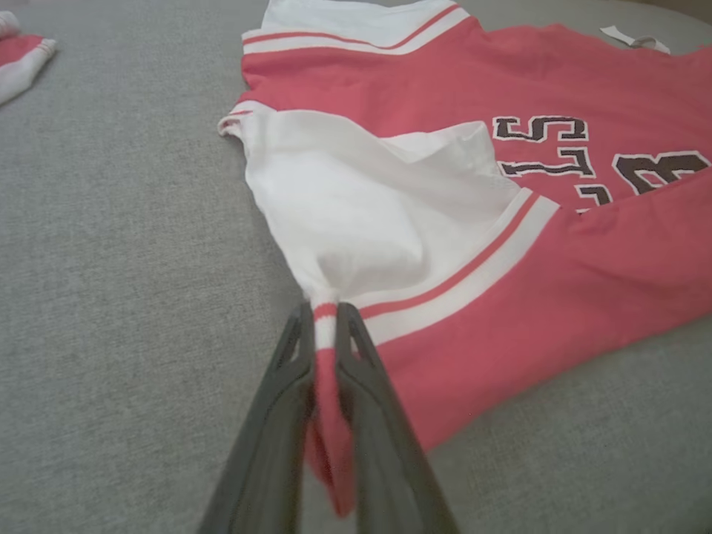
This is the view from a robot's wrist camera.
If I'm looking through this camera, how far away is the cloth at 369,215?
14.7 centimeters
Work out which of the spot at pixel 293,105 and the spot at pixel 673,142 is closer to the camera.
the spot at pixel 293,105
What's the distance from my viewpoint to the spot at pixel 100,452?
10.7 centimeters
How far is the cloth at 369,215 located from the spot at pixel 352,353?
7.3 centimeters
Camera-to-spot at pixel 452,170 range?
17.3 centimeters
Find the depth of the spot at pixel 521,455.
13.9 centimeters
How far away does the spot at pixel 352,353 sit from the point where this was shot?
8.7 centimeters
